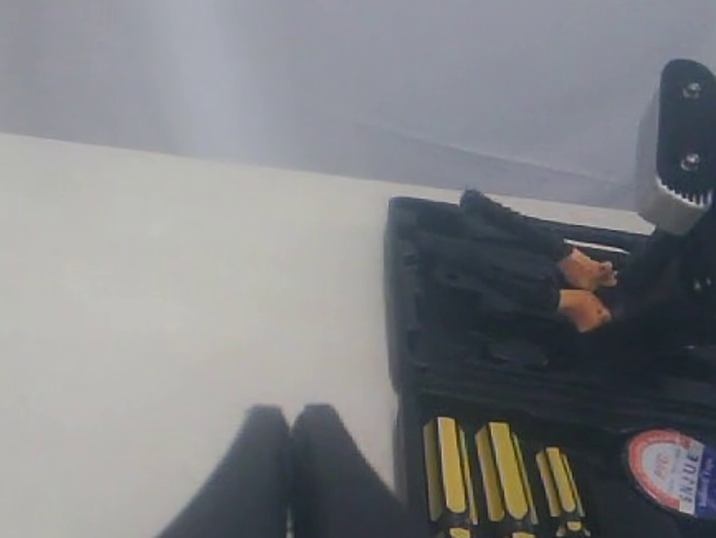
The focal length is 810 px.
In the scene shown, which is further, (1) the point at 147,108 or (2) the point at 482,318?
(1) the point at 147,108

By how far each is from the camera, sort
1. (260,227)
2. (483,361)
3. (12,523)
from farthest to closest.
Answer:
(260,227) → (483,361) → (12,523)

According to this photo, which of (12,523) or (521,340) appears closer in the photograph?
(12,523)

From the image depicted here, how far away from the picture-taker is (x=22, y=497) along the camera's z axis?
0.339 m

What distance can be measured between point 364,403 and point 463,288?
0.359 feet

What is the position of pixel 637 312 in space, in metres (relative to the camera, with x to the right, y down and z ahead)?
(0.149, 0.023, 0.452)

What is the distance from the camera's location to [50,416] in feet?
1.256

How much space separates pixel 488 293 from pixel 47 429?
266 millimetres

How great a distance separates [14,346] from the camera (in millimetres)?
420

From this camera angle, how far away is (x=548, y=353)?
469mm

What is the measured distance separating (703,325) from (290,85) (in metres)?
0.588

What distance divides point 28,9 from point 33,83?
7.8 centimetres

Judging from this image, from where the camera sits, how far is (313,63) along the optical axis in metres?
0.908

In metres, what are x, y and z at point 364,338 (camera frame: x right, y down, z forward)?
(0.004, 0.042, 0.489)

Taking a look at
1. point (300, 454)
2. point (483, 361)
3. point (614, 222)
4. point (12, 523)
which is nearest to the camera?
point (300, 454)

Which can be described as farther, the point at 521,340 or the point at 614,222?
the point at 614,222

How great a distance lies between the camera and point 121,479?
0.359m

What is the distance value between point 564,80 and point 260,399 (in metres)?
0.704

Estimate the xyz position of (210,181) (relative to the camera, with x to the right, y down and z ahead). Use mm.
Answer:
(-115, -69, 631)

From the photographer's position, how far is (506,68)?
97.3cm

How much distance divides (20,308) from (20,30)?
0.488 m

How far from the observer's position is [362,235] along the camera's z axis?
60.3 cm

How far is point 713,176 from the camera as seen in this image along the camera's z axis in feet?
1.188
